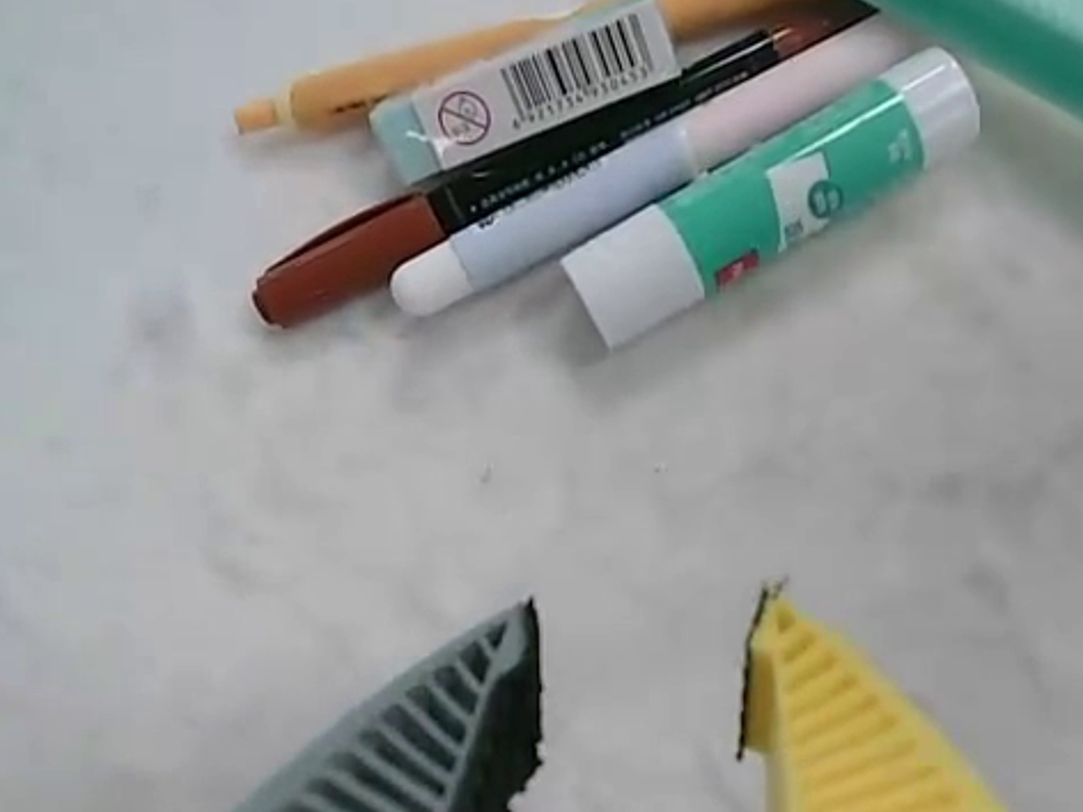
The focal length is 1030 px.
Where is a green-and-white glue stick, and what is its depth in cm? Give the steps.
Pixel: (691, 244)
Endpoints: (586, 305), (968, 86)
Span in pixels = sqrt((968 - 586)**2 + (305 - 86)**2) = 440 px
Real span ~ 8.4 cm
Distance from the camera = focal length * real span / span in pixels = 1030 * 8.4 / 440 = 19.7 cm
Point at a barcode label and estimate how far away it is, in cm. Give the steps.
Pixel: (604, 58)
Endpoints: (423, 131), (667, 31)
Span in pixels = sqrt((667 - 423)**2 + (131 - 31)**2) = 264 px
Real span ~ 5.4 cm
Distance from the camera = focal length * real span / span in pixels = 1030 * 5.4 / 264 = 21.1 cm
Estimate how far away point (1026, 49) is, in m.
0.180
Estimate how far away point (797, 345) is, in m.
0.206
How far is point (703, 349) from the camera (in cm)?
20.8
